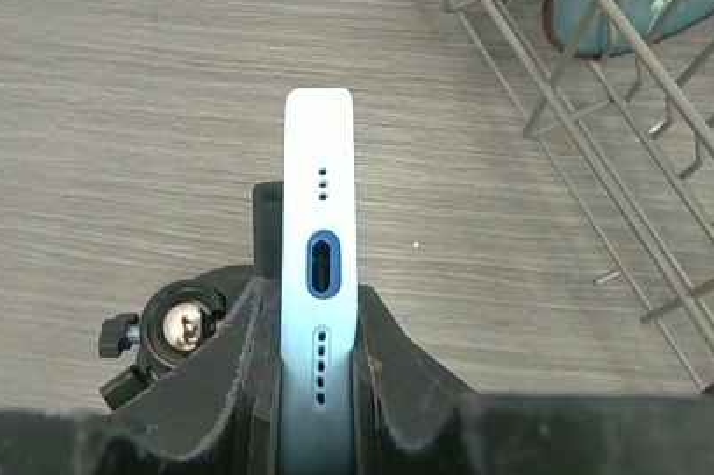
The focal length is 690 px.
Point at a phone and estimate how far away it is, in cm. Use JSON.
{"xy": [320, 195], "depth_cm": 11.3}
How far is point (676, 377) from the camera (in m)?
0.355
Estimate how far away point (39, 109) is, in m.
0.418
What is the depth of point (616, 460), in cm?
3.2
